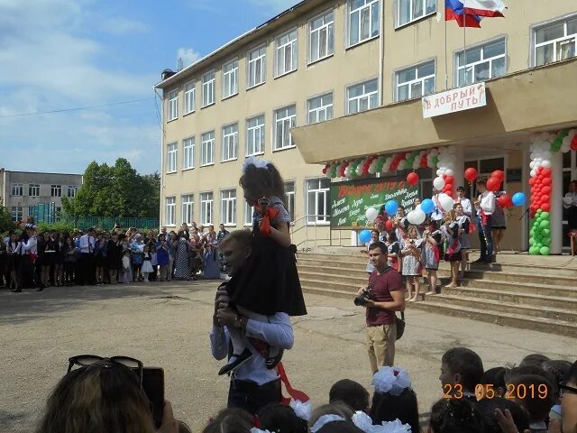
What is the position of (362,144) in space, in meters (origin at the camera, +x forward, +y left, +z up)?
(19.70, -2.48, 2.39)

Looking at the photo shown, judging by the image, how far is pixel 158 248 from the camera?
69.9 feet

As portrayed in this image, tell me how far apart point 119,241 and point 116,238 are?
129 millimetres

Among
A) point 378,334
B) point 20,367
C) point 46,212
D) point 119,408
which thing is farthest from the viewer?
point 46,212

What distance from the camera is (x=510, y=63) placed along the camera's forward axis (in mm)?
16688

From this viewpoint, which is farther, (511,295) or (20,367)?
(511,295)

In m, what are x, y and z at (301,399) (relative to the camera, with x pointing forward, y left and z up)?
(3.29, -0.07, -1.01)

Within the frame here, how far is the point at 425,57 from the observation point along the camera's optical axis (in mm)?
19406

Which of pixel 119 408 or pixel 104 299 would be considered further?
pixel 104 299

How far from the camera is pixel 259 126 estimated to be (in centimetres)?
2875

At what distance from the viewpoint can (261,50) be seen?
28.4 metres

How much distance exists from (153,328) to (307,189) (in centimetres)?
1481

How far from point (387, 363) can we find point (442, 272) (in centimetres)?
921

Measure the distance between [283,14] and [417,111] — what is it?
1095 cm

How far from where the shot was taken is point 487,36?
1742 cm

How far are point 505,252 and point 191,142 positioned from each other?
22344 mm

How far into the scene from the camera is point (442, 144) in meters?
17.3

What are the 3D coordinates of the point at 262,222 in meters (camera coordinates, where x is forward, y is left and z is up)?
(3.11, 0.14, -0.03)

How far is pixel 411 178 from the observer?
717 inches

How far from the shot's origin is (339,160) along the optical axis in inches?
846

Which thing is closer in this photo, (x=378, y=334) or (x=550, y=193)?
(x=378, y=334)

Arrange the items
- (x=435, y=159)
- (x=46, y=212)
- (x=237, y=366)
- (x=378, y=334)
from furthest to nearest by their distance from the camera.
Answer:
(x=46, y=212)
(x=435, y=159)
(x=378, y=334)
(x=237, y=366)

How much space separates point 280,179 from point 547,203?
1282cm
